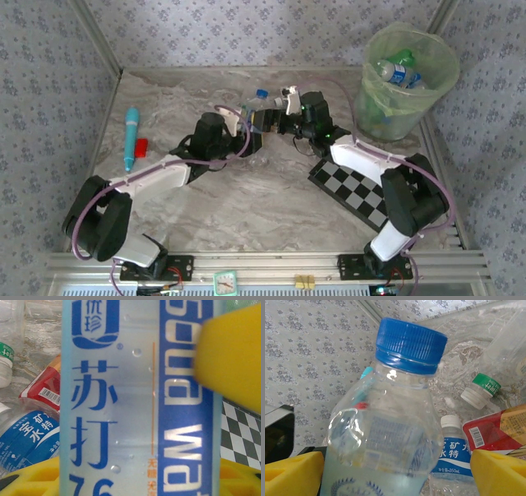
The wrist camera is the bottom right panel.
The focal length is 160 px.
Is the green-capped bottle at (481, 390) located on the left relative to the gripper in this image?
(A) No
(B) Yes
A
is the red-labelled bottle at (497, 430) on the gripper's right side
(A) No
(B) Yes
B
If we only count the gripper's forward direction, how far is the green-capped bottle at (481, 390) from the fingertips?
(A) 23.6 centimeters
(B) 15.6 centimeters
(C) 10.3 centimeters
B
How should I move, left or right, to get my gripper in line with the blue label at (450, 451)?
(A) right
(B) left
A
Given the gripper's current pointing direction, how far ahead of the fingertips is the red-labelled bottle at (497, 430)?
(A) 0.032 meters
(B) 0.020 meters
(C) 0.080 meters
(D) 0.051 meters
C
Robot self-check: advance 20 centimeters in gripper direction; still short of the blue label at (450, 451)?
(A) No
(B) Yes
A
